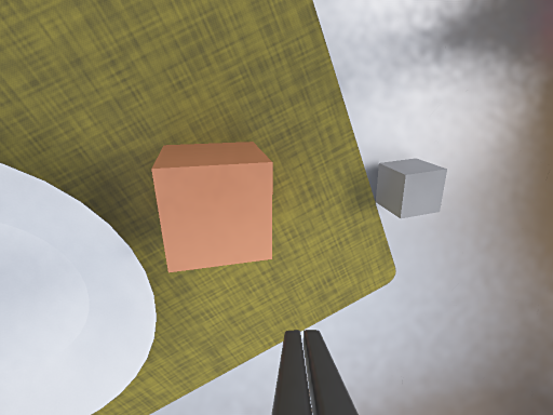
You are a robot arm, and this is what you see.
Query: In this picture, how far from the camera is the spot at (111, 26)?
Result: Approx. 130 millimeters.
Query: How far off is the block at pixel (214, 204) from the spot at (544, 217)?
Result: Approx. 282 millimeters.
Query: Do you think the spot at (544, 217) or the block at pixel (214, 204) is closer to the camera?
Result: The block at pixel (214, 204).
Query: how far away is the spot at (515, 200) from the camera in this shot
Result: Approx. 233 millimeters.
Query: Compute the depth of the spot at (377, 77) in camera coordinates.
Result: Approx. 169 millimeters.
Query: I need to know: is the spot at (447, 370) nearer the camera than the spot at (375, 319) is?
Result: Nope.
Query: From this vantage point, how far off is the spot at (355, 197)?
Result: Approx. 194 millimeters.
Query: What is the distance between the spot at (111, 26) and the spot at (355, 197), measured point to point?
Result: Approx. 158 millimeters.
